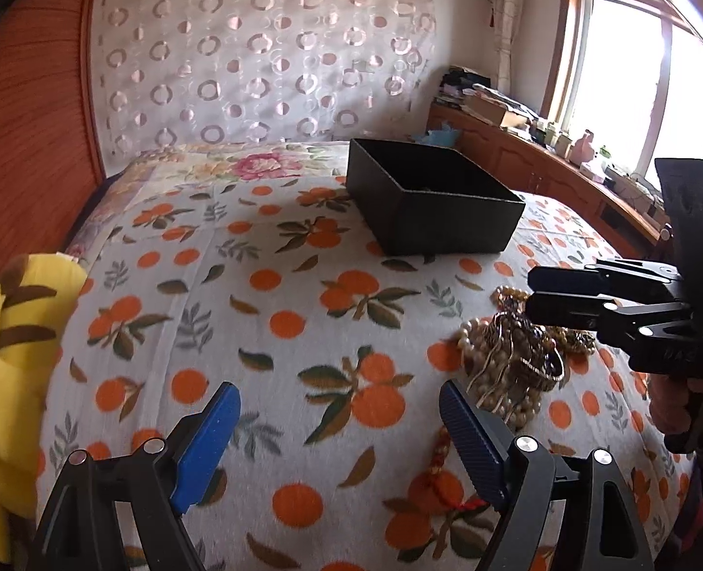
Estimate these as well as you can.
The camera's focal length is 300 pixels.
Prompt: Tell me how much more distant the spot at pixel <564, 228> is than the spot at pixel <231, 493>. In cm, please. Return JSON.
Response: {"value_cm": 25.9}

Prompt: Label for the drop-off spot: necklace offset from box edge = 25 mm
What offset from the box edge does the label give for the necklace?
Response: 25 mm

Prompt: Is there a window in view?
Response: Yes, there is a bright window at the upper right.

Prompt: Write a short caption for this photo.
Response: Tangled jewellery on a fruit-print cloth

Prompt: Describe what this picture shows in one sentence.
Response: Gripper jaws reach over a white cloth printed with orange fruit and leaves, where a pile of beaded jewellery lies near an open black box, with a cluttered wooden cabinet and a window behind.

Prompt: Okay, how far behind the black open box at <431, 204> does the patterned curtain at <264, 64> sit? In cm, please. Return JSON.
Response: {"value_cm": 126.1}

